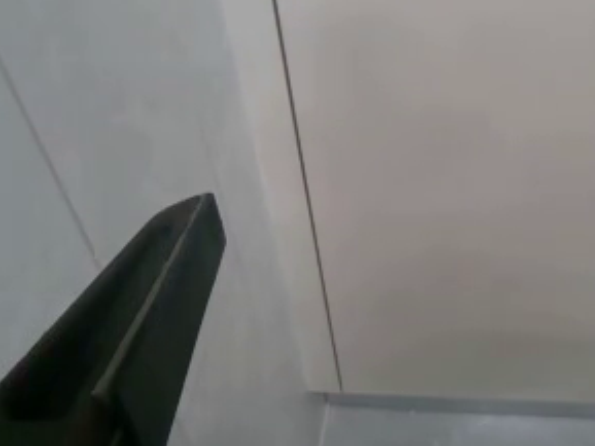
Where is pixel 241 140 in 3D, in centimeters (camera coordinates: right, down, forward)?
(-3.3, -5.3, 44.9)

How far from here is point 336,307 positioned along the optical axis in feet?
2.01

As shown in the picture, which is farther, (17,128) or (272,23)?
(272,23)

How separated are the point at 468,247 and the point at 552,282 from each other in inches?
3.31

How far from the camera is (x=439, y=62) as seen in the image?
0.42 m

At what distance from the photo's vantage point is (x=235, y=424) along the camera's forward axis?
0.47 metres

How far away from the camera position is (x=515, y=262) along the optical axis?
0.53 m

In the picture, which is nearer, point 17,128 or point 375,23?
point 17,128

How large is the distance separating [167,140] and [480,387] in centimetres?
46.1

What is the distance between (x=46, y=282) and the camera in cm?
24.8

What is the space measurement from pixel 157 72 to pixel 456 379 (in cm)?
46.5

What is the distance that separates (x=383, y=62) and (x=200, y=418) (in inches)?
9.56

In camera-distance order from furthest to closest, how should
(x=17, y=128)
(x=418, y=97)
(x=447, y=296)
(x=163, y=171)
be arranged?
1. (x=447, y=296)
2. (x=418, y=97)
3. (x=163, y=171)
4. (x=17, y=128)

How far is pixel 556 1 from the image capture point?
0.37 m

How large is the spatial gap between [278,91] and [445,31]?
115 mm

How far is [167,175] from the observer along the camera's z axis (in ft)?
1.11

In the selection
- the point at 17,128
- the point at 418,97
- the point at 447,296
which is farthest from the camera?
the point at 447,296

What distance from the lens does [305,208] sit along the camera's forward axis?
53.4cm

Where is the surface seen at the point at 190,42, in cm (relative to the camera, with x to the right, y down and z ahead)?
(-5.0, -8.9, 34.9)

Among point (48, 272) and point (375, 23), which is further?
point (375, 23)

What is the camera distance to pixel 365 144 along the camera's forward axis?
1.554 ft

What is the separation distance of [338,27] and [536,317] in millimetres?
323

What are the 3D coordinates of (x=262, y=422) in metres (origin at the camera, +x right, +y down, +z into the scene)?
(-0.025, 0.158, 0.540)
